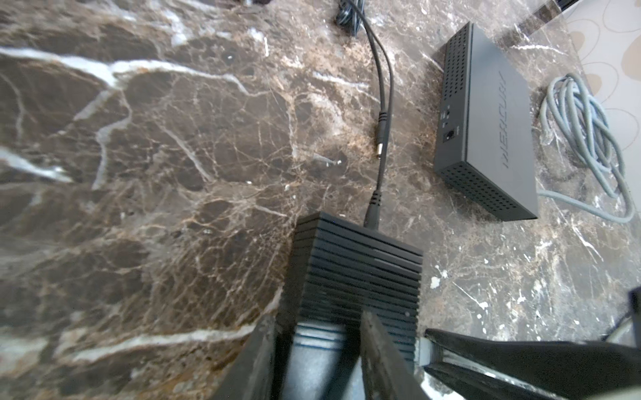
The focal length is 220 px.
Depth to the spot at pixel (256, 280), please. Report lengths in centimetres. 10.8 cm
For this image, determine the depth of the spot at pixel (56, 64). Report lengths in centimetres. 9.2 cm
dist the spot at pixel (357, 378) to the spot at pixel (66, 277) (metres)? 0.114 m
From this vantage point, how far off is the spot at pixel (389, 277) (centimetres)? 10.6 cm
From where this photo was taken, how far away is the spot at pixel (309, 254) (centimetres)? 9.4 cm
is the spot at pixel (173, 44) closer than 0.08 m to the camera no
